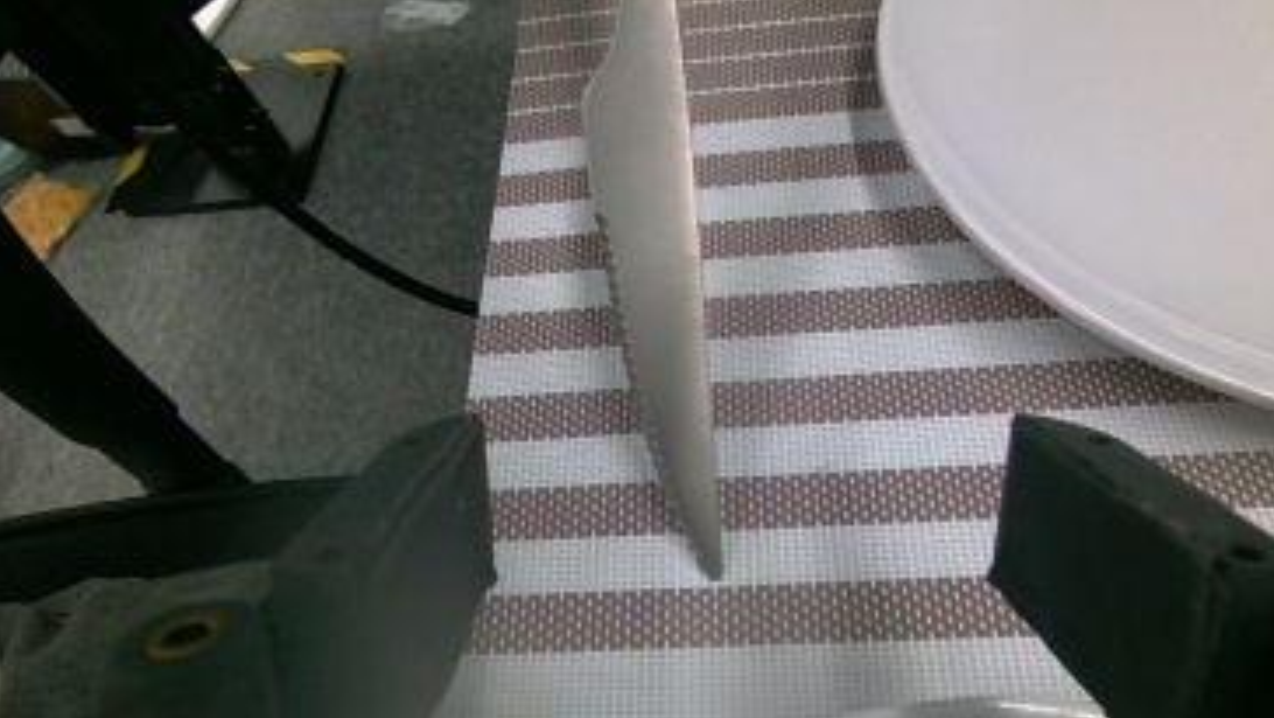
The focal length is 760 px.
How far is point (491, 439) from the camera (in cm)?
16.9
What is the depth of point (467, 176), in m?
1.15
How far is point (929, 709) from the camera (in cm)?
11.2
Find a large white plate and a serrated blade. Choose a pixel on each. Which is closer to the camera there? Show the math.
Large white plate: pixel (1167, 141), depth ~ 18.2 cm
Serrated blade: pixel (635, 110), depth ~ 14.0 cm
Depths: 14.0 < 18.2
Closer to the camera: serrated blade
